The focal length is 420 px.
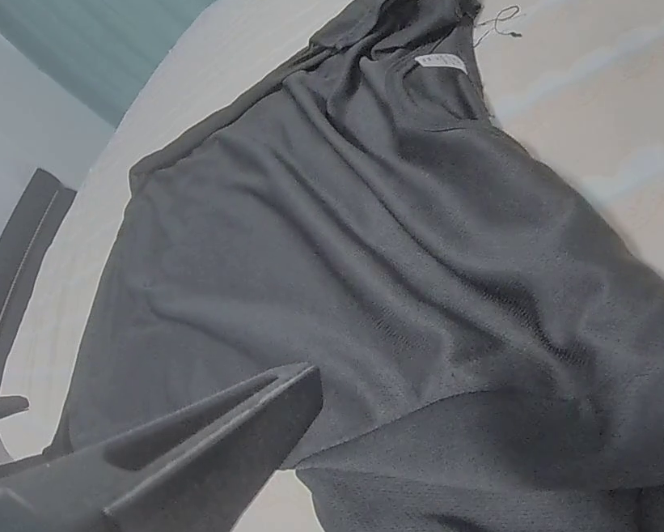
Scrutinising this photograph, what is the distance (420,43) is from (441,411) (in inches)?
9.74

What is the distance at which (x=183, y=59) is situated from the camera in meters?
1.055

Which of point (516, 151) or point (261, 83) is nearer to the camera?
point (516, 151)

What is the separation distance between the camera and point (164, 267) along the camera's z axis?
41.3 cm

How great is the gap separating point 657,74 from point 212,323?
1.020 feet

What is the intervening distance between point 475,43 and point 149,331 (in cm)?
35.0

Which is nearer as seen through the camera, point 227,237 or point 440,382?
point 440,382

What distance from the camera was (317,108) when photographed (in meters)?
0.316

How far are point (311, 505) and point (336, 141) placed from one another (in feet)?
0.662

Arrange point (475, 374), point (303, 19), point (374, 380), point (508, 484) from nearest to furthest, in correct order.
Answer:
1. point (508, 484)
2. point (475, 374)
3. point (374, 380)
4. point (303, 19)

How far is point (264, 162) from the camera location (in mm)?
350

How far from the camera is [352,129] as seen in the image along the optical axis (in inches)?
11.21

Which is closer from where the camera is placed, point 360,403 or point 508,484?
point 508,484

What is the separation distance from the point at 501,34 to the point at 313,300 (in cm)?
20.0

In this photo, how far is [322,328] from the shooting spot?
22.2 cm

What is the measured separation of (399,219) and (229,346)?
14.4 cm

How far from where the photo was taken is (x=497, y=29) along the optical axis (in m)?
0.231

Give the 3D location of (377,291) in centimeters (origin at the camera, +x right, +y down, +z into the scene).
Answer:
(2.0, 1.2, 20.0)

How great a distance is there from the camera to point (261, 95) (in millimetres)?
433

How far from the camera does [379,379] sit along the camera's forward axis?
0.586 feet

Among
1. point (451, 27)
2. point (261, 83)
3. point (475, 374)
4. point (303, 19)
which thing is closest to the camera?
point (475, 374)

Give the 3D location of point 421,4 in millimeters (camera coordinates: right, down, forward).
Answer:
(55, -191, 268)

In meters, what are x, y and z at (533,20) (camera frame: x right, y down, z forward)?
(0.118, -0.152, 0.211)
